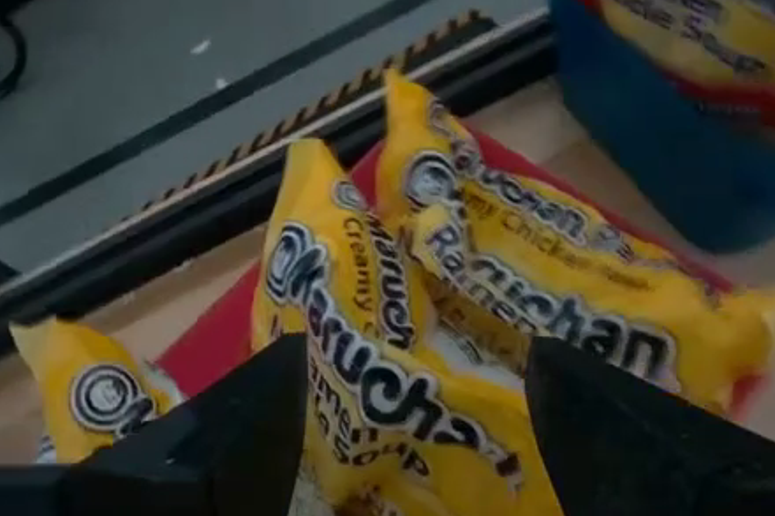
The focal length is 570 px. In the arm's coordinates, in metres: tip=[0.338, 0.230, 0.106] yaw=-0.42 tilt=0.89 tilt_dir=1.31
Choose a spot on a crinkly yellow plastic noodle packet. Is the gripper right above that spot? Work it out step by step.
Crinkly yellow plastic noodle packet: at (434, 435)
Spot straight below the gripper: (431, 388)
Offset right in the picture ≈ -0.001 m
Offset up in the picture ≈ -0.008 m
Picture right, in the arm's axes = (cos(yaw), sin(yaw)) = (cos(-0.42), sin(-0.42)) = (0.913, -0.408)
Picture up, in the arm's axes = (-sin(yaw), cos(yaw)) = (0.408, 0.913)
Move = offset right × picture right + offset up × picture up = -0.001 × (0.913, -0.408) + (-0.008) × (0.408, 0.913) = (-0.004, -0.007) m
Goal = tip + move = (0.338, 0.230) + (-0.004, -0.007) = (0.334, 0.223) m
Distance to move = √((-0.004)² + (-0.007)²) = 0.008 m
Lined up (within 0.02 m)? 0.008 < 0.02, so yes
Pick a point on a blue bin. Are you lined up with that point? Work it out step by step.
Blue bin: at (737, 187)
Spot straight below the gripper: (431, 388)
Offset right in the picture ≈ 0.096 m
Offset up in the picture ≈ 0.074 m
Picture right, in the arm's axes = (cos(yaw), sin(yaw)) = (cos(-0.42), sin(-0.42)) = (0.913, -0.408)
Picture up, in the arm's axes = (-sin(yaw), cos(yaw)) = (0.408, 0.913)
Move = offset right × picture right + offset up × picture up = 0.096 × (0.913, -0.408) + 0.074 × (0.408, 0.913) = (0.118, 0.028) m
Goal = tip + move = (0.338, 0.230) + (0.118, 0.028) = (0.456, 0.258) m
Distance to move = √(0.118² + 0.028²) = 0.121 m
Lined up (within 0.02 m)? 0.121 ≥ 0.02, so no
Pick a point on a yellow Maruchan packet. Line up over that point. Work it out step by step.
Yellow Maruchan packet: at (536, 270)
Spot straight below the gripper: (431, 388)
Offset right in the picture ≈ 0.027 m
Offset up in the picture ≈ 0.033 m
Picture right, in the arm's axes = (cos(yaw), sin(yaw)) = (cos(-0.42), sin(-0.42)) = (0.913, -0.408)
Picture up, in the arm's axes = (-sin(yaw), cos(yaw)) = (0.408, 0.913)
Move = offset right × picture right + offset up × picture up = 0.027 × (0.913, -0.408) + 0.033 × (0.408, 0.913) = (0.038, 0.019) m
Goal = tip + move = (0.338, 0.230) + (0.038, 0.019) = (0.376, 0.249) m
Distance to move = √(0.038² + 0.019²) = 0.042 m
Already lined up (within 0.02 m)? 0.042 ≥ 0.02, so no
